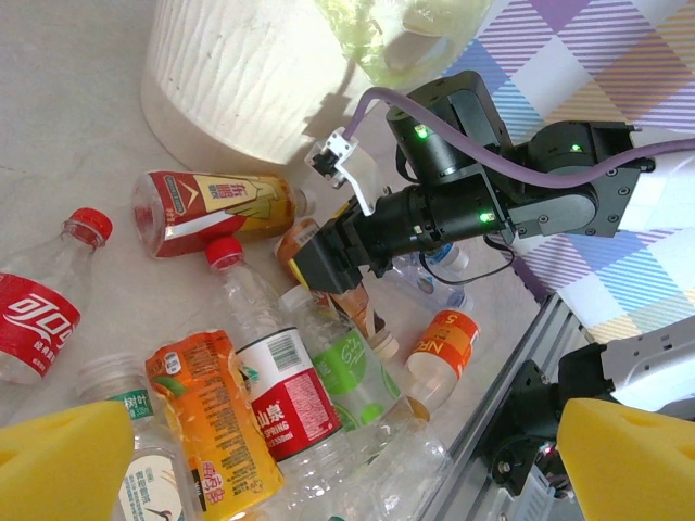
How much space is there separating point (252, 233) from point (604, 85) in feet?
1.889

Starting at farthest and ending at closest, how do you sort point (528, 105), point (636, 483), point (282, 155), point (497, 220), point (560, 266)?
point (560, 266), point (528, 105), point (282, 155), point (497, 220), point (636, 483)

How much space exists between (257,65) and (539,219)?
0.244 m

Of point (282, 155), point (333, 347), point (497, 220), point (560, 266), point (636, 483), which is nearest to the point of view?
point (636, 483)

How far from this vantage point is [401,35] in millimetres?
311

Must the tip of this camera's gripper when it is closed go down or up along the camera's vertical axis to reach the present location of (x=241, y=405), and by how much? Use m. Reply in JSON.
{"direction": "down", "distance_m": 0.067}

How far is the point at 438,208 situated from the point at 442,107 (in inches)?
3.21

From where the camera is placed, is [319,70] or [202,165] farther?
[202,165]

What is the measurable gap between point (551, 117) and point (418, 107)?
525 mm

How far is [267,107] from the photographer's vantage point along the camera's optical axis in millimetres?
366

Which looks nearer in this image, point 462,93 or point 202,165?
point 462,93

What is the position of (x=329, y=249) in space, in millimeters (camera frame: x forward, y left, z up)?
(374, 10, 11)

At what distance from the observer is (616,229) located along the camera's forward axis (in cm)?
30.3

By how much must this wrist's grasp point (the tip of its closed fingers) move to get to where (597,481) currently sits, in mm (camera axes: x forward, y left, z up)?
(-13, -48, -7)

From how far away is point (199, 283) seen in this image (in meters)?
0.394

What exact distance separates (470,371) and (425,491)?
0.216 m

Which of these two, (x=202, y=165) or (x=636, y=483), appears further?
(x=202, y=165)

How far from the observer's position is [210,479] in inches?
10.91

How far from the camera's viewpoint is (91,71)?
443 mm

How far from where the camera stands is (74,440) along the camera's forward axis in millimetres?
74

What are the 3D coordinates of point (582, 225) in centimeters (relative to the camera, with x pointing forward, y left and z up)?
(29.9, -17.1, 2.6)

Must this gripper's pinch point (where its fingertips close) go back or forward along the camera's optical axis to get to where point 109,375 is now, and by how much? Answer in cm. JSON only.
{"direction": "forward", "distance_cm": 18.4}

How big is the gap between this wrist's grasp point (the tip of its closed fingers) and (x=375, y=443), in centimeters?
29.8

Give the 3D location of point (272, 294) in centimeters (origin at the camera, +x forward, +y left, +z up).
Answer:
(38.0, 6.2, -2.9)

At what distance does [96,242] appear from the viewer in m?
0.328

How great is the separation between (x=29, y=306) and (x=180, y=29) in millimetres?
245

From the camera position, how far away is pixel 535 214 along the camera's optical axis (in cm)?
30.1
